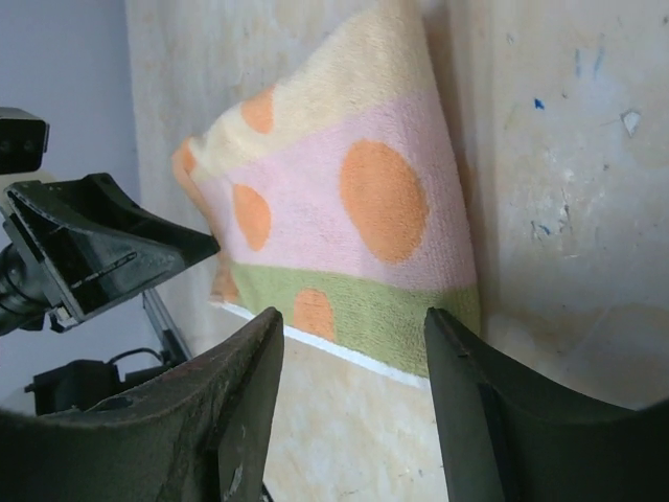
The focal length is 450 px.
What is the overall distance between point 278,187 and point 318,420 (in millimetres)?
139

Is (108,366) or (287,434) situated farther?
(108,366)

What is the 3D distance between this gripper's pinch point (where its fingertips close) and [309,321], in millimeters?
87

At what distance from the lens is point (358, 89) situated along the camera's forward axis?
16.1cm

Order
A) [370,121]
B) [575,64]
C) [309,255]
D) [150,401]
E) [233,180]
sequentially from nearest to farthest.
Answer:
[150,401], [575,64], [370,121], [309,255], [233,180]

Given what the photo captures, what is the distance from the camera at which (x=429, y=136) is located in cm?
14.3

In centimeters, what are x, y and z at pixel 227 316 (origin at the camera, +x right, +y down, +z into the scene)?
(-9.3, 5.8, 40.6)

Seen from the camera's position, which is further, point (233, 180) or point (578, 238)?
point (233, 180)

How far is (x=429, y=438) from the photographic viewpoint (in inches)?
7.02

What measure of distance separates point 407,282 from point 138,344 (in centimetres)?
81.1

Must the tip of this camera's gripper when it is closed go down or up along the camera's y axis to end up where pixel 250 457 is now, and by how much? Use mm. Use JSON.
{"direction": "down", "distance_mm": 26}

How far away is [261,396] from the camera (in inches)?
4.55

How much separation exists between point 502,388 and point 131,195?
782 mm

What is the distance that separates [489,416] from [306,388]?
0.215m

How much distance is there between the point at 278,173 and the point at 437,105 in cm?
10.6

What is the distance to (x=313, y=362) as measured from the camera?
265 millimetres

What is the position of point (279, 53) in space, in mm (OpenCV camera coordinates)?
(-30, -110, 255)

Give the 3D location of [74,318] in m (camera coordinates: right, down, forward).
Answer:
(-0.174, 0.045, 0.316)

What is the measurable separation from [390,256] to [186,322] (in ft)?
1.487

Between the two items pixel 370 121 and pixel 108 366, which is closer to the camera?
pixel 370 121

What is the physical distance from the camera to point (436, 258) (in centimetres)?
14.6

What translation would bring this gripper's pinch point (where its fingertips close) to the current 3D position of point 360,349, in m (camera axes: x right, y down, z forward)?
(0.004, 0.021, 0.045)

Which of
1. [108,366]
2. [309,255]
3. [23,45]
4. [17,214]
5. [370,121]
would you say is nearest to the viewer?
[370,121]

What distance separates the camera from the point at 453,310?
5.71 inches

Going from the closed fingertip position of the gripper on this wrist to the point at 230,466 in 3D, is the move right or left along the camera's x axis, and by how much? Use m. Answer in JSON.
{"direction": "left", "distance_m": 0.028}

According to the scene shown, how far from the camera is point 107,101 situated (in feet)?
2.338

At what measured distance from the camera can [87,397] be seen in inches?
19.68
